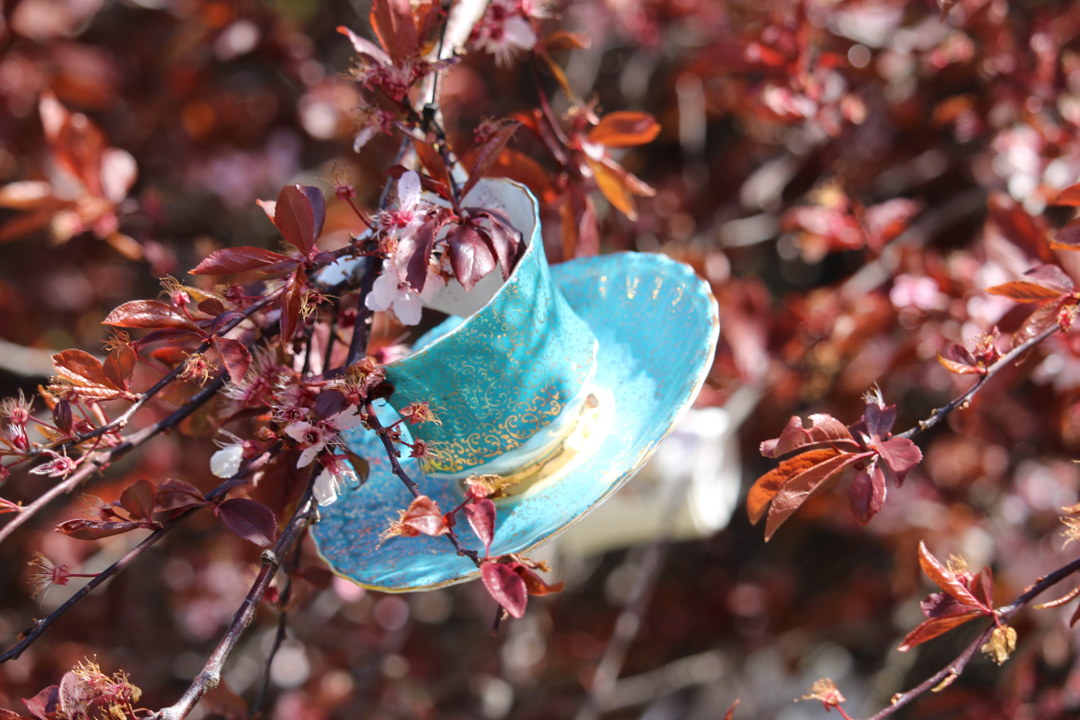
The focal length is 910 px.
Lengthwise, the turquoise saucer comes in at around 5.6 inches.
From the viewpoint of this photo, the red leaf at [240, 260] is 9.1 inches away.
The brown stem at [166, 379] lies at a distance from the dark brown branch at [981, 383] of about 8.5 inches.
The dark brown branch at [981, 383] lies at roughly 9.9 inches from the camera.
